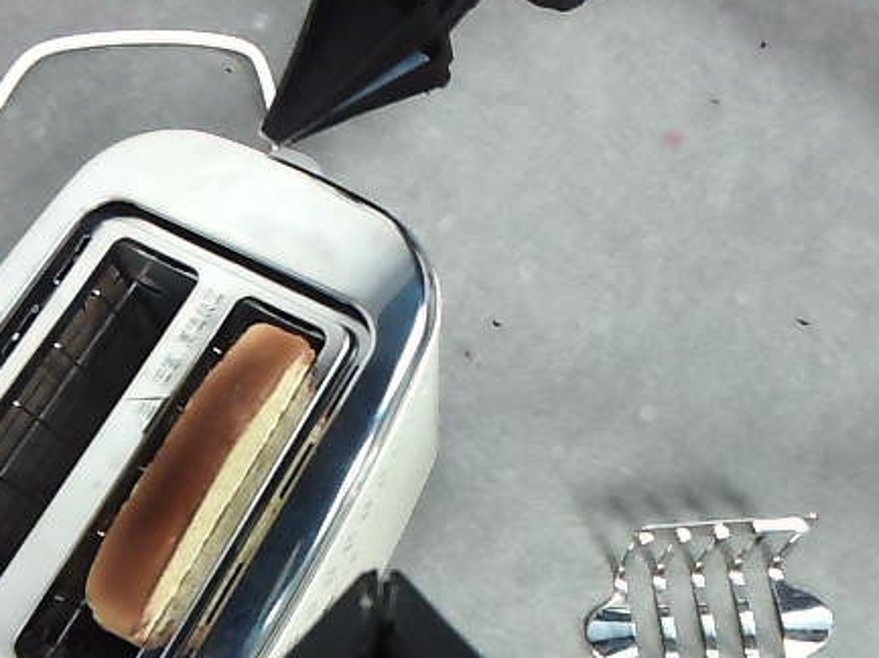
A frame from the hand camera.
the bread long side (centimetres) = 10.5
